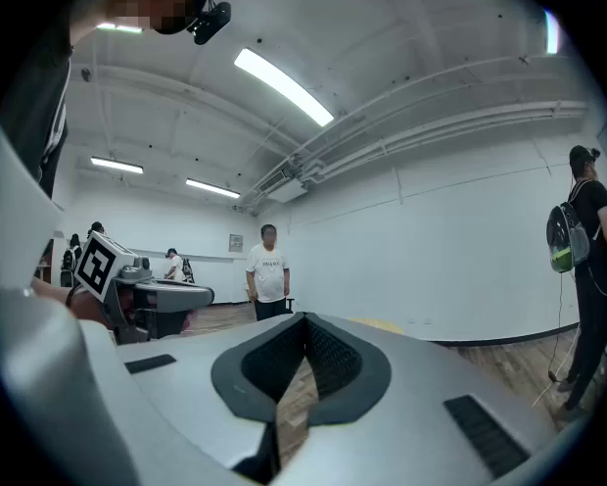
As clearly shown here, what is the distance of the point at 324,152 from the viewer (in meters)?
2.44

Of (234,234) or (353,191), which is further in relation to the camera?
(234,234)

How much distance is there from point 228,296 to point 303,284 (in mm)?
2482

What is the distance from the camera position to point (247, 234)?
4.67m

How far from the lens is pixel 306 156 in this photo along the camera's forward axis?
9.045 ft

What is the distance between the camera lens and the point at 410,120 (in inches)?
66.35

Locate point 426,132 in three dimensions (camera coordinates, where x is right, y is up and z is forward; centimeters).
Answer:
(161.0, 144.7, 133.0)

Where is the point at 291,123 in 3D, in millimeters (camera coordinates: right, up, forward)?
(-215, 2059, 2157)

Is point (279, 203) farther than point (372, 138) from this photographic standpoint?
Yes

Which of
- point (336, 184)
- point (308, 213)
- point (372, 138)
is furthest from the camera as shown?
point (308, 213)

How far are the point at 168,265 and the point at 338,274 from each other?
4.05m

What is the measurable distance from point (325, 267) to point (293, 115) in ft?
9.11

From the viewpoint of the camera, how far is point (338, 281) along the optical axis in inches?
101.75

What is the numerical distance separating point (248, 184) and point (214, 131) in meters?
1.67

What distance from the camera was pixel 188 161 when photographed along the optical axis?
8.279 feet

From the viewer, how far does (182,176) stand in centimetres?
291.1

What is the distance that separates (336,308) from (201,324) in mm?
2652

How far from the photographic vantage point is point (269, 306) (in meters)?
1.80

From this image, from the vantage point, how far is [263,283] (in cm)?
176.3

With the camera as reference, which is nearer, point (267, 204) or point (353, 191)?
point (353, 191)

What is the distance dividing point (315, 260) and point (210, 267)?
2.99 metres

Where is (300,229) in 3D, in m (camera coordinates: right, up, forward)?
(-0.080, 0.309, 3.454)

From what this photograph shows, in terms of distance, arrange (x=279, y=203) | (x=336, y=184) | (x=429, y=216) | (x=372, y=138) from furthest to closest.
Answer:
(x=279, y=203) → (x=336, y=184) → (x=372, y=138) → (x=429, y=216)
